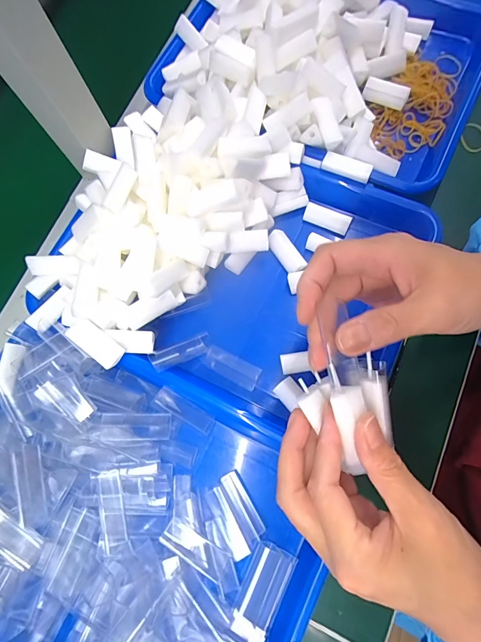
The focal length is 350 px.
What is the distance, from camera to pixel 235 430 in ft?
1.025

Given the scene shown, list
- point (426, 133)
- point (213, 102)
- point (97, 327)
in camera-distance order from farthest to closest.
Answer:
point (426, 133)
point (213, 102)
point (97, 327)

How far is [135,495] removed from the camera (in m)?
0.284

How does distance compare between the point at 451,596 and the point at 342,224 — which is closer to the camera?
the point at 451,596

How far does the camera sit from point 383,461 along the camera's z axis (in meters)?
0.195

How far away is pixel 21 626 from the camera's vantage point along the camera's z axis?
268 millimetres

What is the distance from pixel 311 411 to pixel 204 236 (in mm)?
176

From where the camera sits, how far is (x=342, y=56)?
341 millimetres

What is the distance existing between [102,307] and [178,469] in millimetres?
155

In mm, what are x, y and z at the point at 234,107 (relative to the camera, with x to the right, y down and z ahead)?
(-5, -202, 332)

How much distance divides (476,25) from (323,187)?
0.891ft

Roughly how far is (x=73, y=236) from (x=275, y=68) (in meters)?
0.253

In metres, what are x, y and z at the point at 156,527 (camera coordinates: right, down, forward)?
(-0.068, 0.165, 0.281)

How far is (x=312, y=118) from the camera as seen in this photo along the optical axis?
13.36 inches

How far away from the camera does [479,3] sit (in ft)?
1.269

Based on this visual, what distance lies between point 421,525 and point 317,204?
286mm

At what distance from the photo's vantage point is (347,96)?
336 millimetres

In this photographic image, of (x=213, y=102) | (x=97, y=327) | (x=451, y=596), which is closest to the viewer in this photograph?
(x=451, y=596)

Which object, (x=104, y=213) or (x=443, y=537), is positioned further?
(x=104, y=213)

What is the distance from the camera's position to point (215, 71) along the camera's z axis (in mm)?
361

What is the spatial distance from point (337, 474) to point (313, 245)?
0.220m

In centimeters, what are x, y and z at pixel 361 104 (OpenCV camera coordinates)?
(11.9, -21.3, 34.5)

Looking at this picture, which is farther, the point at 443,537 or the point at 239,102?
the point at 239,102
